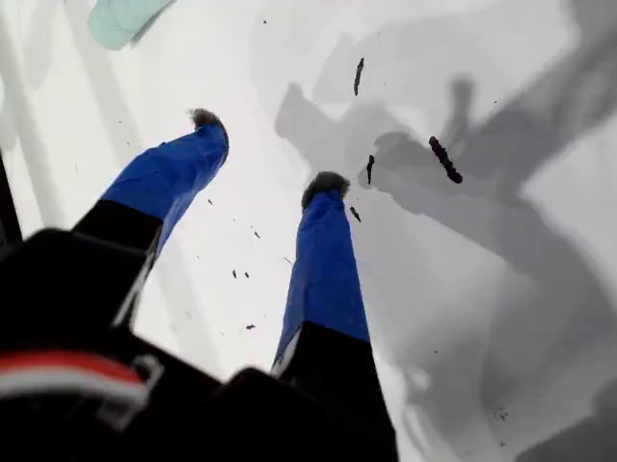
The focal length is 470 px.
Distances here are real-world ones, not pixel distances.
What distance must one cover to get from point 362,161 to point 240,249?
3.45 inches

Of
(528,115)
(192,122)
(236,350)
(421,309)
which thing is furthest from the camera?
(236,350)

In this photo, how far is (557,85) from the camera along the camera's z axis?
124 millimetres

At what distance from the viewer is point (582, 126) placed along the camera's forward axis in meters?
0.123

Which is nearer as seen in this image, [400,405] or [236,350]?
[400,405]

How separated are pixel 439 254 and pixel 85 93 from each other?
0.738ft

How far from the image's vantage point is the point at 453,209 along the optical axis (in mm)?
152

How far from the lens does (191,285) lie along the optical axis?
269mm

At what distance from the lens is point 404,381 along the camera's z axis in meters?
0.188

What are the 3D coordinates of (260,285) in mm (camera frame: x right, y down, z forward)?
(-22, 26, 228)

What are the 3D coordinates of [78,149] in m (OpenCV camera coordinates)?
(-0.144, -0.052, 0.303)

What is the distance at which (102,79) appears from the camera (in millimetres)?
259

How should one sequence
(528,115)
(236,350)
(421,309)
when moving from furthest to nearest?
1. (236,350)
2. (421,309)
3. (528,115)

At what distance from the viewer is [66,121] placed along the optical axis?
0.301m

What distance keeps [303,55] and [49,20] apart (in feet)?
0.625

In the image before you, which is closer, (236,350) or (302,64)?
(302,64)

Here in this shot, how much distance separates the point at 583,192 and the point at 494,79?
0.039 metres

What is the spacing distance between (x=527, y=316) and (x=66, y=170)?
30.1cm

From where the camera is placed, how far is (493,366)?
0.161 m

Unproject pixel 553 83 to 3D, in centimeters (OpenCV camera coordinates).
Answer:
(6.4, -3.9, 12.4)

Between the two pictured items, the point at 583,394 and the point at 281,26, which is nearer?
the point at 583,394

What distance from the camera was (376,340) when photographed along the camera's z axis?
0.191 m

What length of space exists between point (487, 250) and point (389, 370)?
0.227 feet
